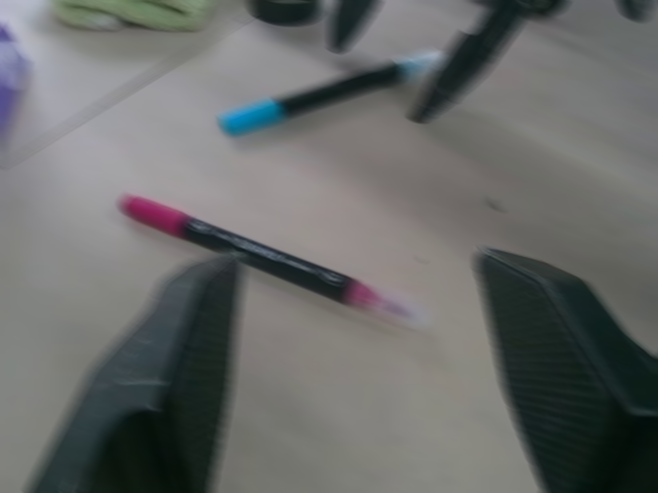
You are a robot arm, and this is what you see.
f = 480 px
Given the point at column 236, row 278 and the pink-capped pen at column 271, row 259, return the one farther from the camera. the pink-capped pen at column 271, row 259
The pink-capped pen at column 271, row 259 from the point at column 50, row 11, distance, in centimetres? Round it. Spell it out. twenty-five centimetres
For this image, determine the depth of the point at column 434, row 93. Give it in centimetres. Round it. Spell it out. twenty-five centimetres
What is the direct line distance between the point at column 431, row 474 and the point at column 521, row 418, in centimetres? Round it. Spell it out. eight centimetres
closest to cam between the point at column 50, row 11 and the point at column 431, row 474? the point at column 431, row 474
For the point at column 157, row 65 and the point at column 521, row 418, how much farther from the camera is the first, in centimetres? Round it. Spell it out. nineteen centimetres
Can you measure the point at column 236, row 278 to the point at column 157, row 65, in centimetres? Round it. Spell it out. twenty-two centimetres
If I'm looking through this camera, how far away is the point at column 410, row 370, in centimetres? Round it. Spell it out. seventeen centimetres
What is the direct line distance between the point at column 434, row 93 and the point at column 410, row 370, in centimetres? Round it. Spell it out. fifteen centimetres
